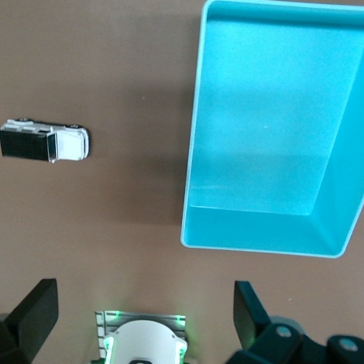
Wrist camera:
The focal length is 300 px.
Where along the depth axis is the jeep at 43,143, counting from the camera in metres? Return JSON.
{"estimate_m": 0.438}

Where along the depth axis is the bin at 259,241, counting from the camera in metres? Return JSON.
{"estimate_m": 0.455}

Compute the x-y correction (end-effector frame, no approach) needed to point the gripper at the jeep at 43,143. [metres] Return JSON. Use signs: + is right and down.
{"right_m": -0.169, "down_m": -0.081}

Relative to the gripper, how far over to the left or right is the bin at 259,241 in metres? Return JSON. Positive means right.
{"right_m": 0.151}

